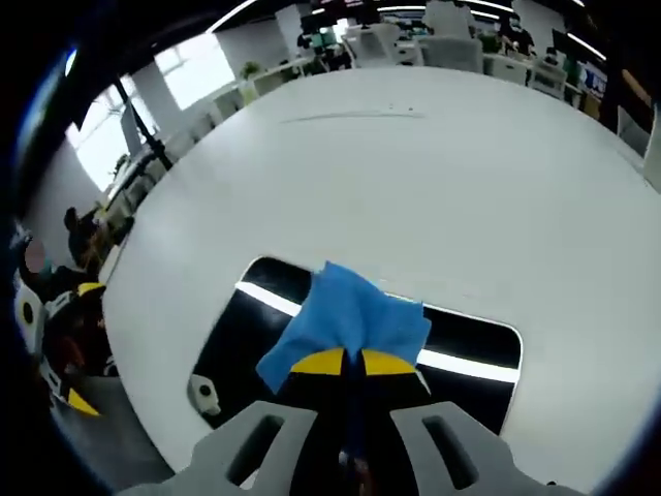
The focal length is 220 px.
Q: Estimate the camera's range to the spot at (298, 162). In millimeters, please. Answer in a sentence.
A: The spot at (298, 162) sits about 280 mm away.
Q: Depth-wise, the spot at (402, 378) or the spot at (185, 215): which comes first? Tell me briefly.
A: The spot at (402, 378).
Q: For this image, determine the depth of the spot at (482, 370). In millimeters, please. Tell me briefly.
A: Approximately 100 mm.
